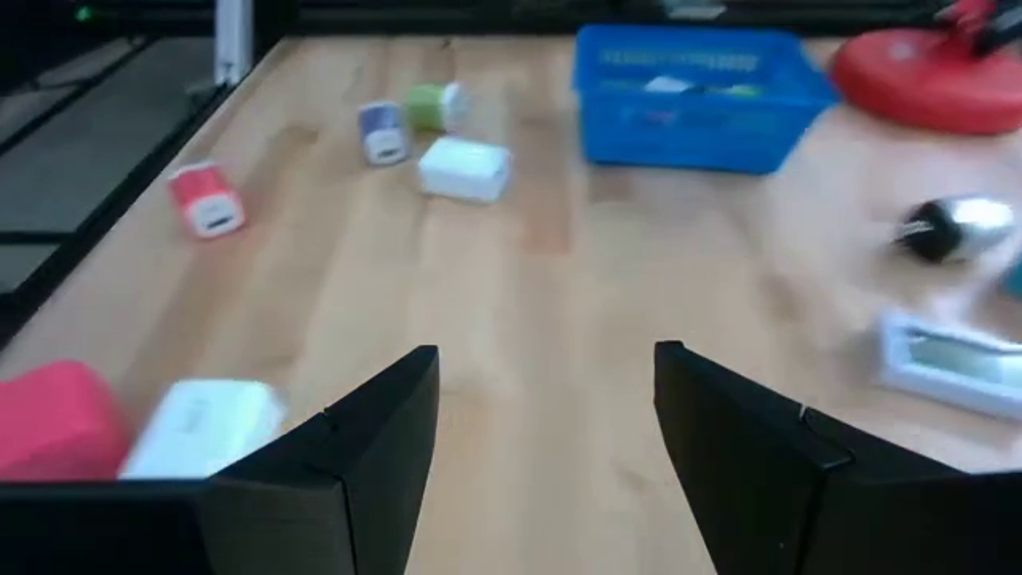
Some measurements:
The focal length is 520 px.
If you measured the white charger at (463, 166) with a tape, what would you get along its longest side?

about 5.6cm

Would the white charger at (463, 166) go between two walls 8cm apart?

yes

Report the point-to-point distance between the white charger at (463, 166) and the pink charger at (66, 438).

about 22.4cm

Find the depth of the pink charger at (66, 438).

about 18.1cm

